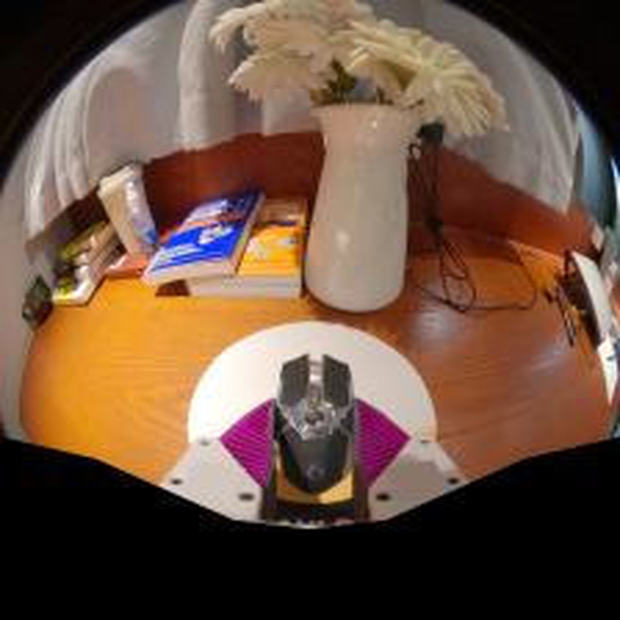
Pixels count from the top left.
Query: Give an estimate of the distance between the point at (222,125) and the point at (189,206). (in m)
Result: 0.253 m.
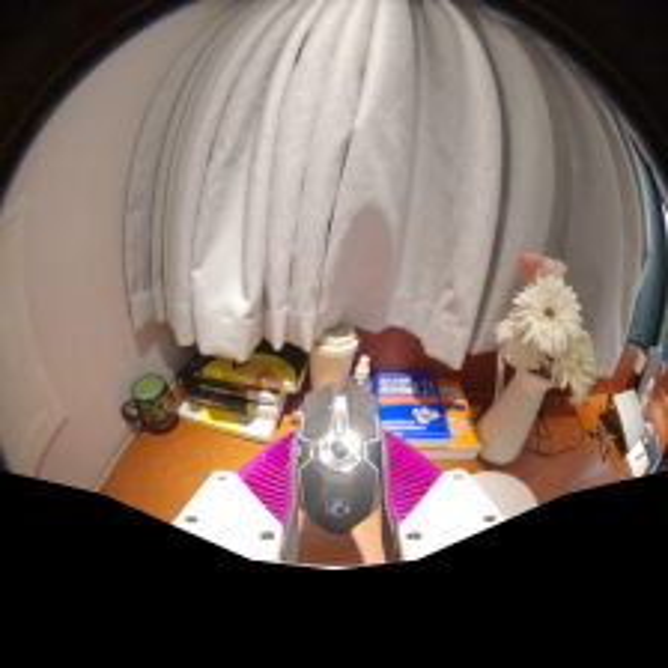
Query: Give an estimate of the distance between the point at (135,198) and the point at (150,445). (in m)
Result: 0.473 m.
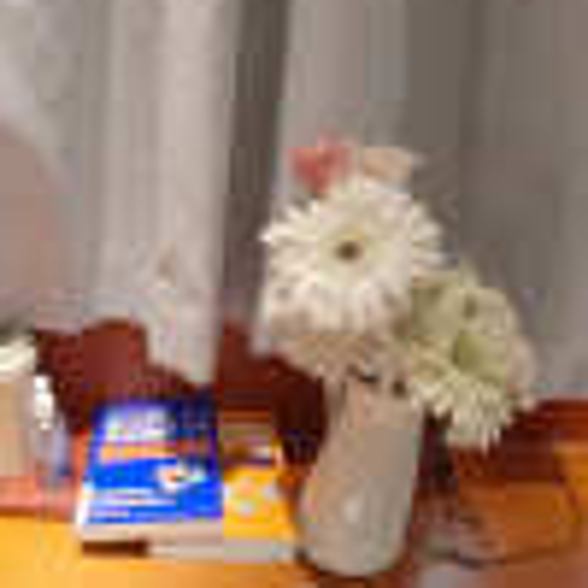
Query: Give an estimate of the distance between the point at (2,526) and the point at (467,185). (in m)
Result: 0.657 m.
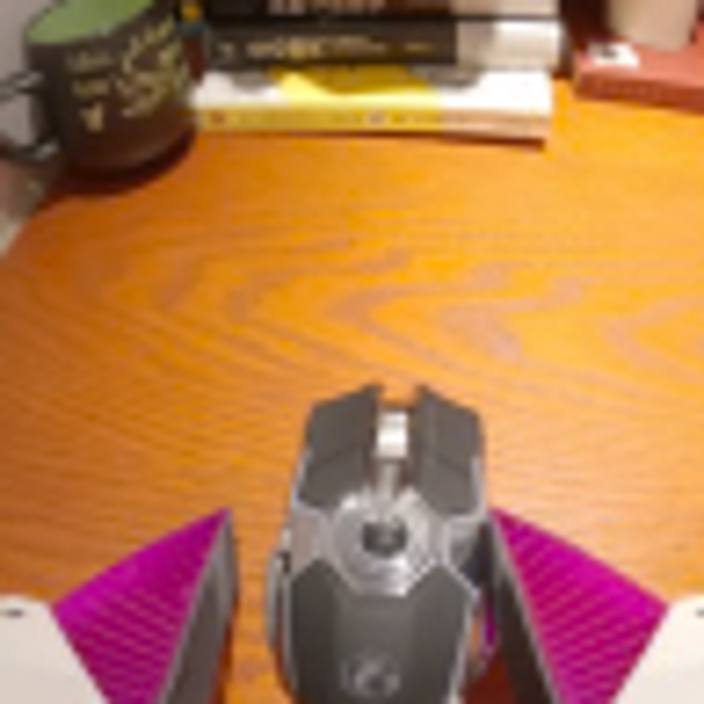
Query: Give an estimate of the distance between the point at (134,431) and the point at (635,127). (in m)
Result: 0.332 m.
